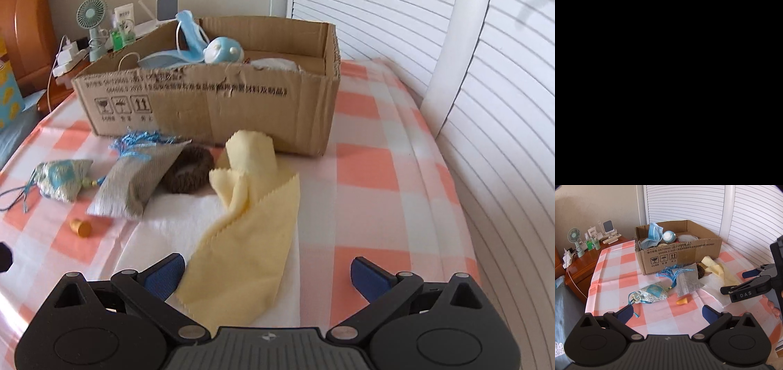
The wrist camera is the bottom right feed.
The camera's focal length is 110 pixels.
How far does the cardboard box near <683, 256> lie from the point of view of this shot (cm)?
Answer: 27.3 cm
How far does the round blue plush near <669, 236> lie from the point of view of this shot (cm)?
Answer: 34.3 cm
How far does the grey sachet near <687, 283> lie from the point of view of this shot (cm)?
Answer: 23.0 cm
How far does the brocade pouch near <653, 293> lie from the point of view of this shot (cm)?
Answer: 21.5 cm
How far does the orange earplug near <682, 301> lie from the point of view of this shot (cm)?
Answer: 21.5 cm
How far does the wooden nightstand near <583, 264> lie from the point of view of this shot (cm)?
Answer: 44.9 cm
